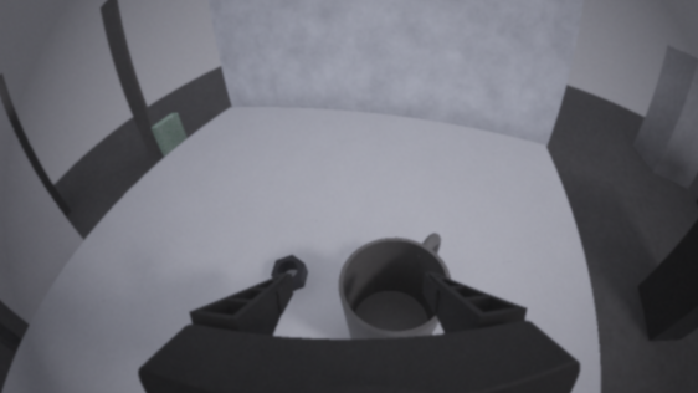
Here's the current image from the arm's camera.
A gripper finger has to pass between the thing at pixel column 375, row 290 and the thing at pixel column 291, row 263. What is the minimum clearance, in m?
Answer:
~0.06 m
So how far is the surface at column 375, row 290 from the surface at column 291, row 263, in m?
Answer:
~0.09 m
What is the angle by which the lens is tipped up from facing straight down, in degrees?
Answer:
~48°
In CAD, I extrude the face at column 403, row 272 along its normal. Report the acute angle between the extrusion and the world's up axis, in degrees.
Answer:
~90°
